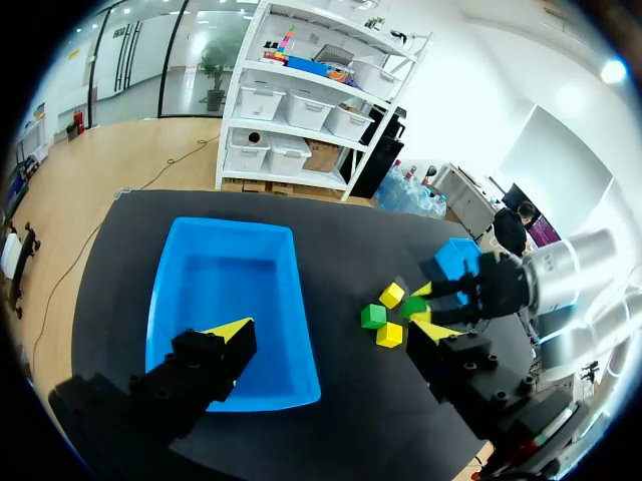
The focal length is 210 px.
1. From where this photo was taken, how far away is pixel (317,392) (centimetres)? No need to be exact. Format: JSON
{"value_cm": 17}
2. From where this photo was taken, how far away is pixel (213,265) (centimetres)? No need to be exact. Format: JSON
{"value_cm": 28}
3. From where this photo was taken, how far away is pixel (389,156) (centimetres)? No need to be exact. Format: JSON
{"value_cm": 173}
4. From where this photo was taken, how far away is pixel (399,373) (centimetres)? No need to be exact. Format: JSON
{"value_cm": 28}
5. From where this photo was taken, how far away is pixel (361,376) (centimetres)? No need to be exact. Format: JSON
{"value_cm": 26}
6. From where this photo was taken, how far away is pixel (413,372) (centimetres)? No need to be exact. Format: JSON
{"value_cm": 29}
